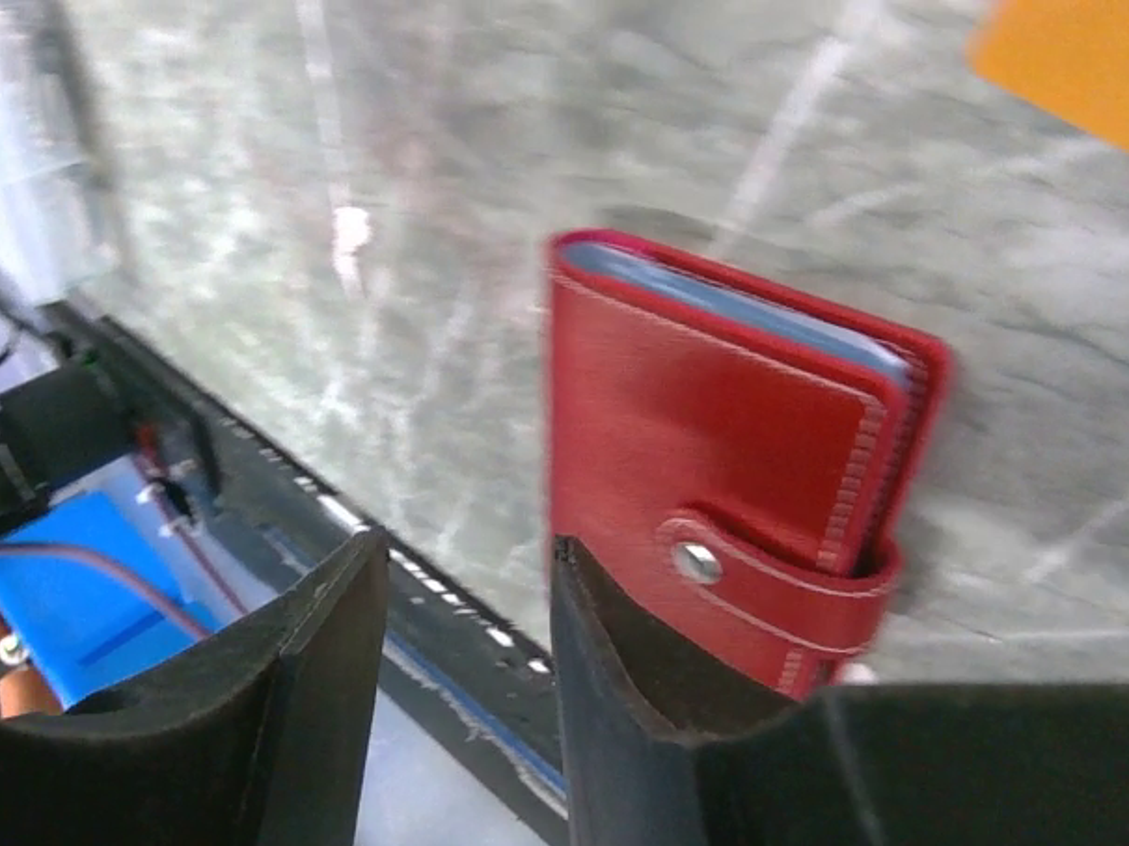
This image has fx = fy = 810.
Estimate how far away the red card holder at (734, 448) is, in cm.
16.2
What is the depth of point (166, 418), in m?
0.433
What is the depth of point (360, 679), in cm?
11.7
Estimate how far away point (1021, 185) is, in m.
0.110
